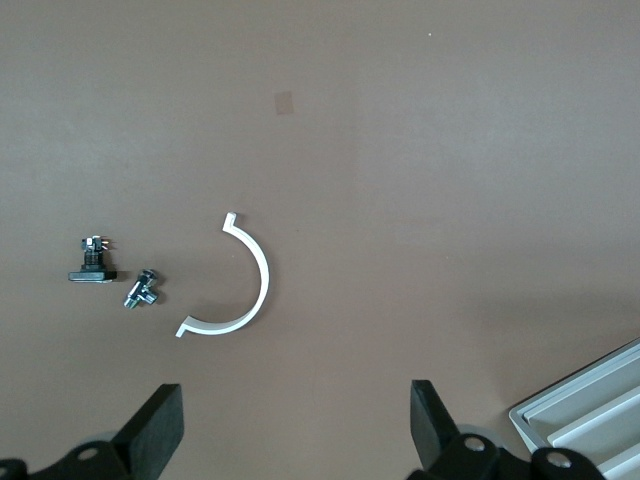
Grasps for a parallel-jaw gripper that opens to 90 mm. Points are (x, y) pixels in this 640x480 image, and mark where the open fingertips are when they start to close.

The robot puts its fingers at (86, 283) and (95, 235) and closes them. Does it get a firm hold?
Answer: Yes

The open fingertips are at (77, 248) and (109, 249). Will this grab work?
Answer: Yes

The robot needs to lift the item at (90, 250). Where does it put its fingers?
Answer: [[66, 272], [123, 272]]

